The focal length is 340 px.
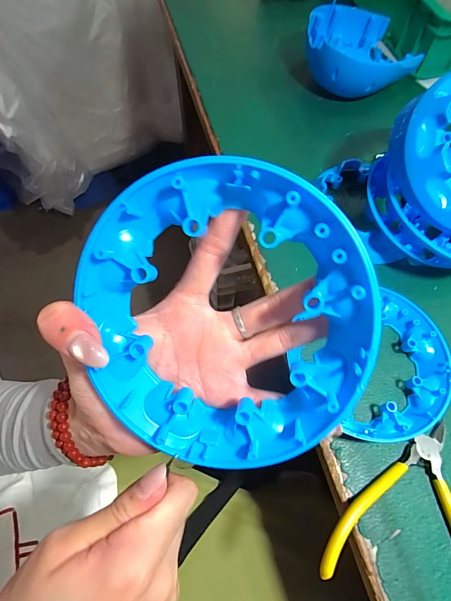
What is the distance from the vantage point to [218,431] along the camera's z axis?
17.7 centimetres

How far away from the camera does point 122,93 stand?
1110 mm

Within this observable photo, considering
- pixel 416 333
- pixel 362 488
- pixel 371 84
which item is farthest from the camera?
pixel 371 84

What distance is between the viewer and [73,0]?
0.910 meters

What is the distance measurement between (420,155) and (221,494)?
435 millimetres

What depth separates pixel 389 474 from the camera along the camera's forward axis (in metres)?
0.257

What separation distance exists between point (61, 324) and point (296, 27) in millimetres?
639

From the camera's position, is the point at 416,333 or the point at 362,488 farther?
the point at 416,333

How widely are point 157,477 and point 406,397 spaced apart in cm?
23.3

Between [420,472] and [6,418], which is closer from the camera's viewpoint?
[6,418]

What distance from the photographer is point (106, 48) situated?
101.9 cm

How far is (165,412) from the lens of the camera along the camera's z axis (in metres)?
0.171

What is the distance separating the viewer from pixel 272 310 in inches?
6.86

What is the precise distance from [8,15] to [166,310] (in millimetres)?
1058

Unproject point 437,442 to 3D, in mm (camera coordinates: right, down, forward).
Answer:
(172, 115, 268)

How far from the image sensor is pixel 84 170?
1.217 m

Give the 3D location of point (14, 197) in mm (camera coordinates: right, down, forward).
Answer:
(-817, -393, 1342)

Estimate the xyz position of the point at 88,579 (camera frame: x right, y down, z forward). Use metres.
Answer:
(-0.054, 0.112, 0.131)

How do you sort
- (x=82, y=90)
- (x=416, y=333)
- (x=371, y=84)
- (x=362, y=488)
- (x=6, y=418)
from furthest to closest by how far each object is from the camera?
1. (x=82, y=90)
2. (x=371, y=84)
3. (x=416, y=333)
4. (x=362, y=488)
5. (x=6, y=418)

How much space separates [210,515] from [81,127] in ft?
3.845

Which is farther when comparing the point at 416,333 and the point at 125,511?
the point at 416,333

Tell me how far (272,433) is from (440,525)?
19.3 centimetres

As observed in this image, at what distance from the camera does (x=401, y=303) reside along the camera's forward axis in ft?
1.009
